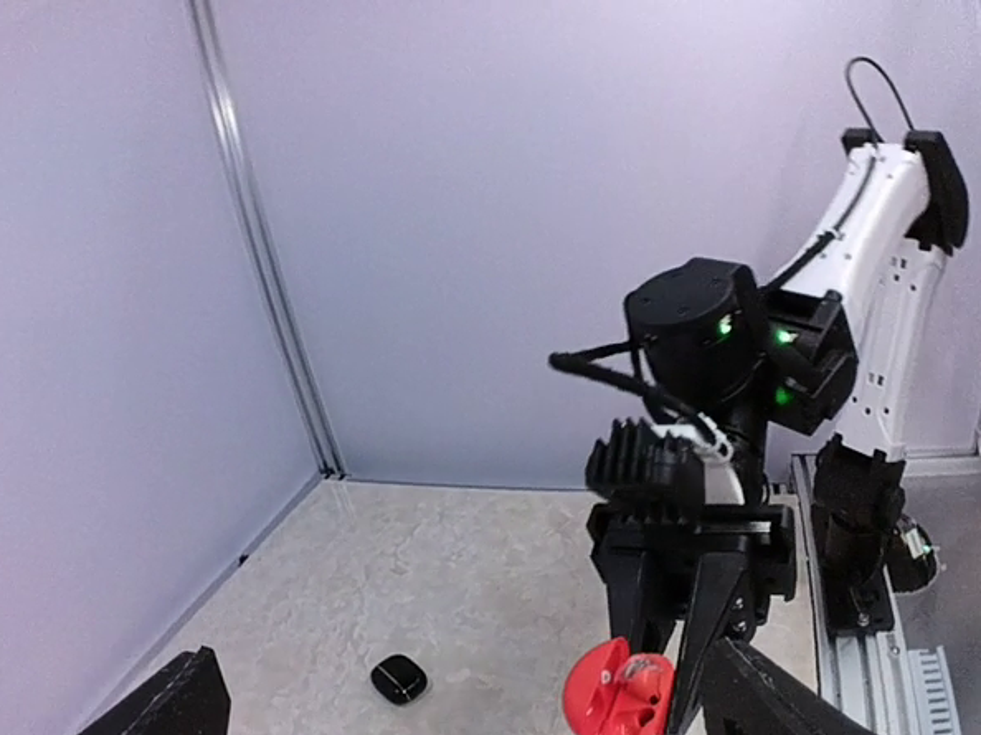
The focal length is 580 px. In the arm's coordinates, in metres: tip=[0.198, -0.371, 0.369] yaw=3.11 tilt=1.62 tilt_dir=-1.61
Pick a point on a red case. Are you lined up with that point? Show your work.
Red case: at (626, 702)
Where the gripper would land if lowered vertically: below the image
Offset right in the image ≈ 0.043 m
Offset up in the image ≈ 0.071 m
Image right, in the arm's axes = (cos(yaw), sin(yaw)) = (cos(3.11), sin(3.11)) = (-1.000, 0.032)
Image up, in the arm's axes = (-sin(yaw), cos(yaw)) = (-0.032, -1.000)
Move = offset right × image right + offset up × image up = 0.043 × (-1.000, 0.032) + 0.071 × (-0.032, -1.000) = (-0.045, -0.070) m
Target = tip + move = (0.198, -0.371) + (-0.045, -0.070) = (0.153, -0.441) m
Distance to move = √((-0.045)² + (-0.070)²) = 0.083 m
Lined up (within 0.02 m)? 0.083 ≥ 0.02, so no
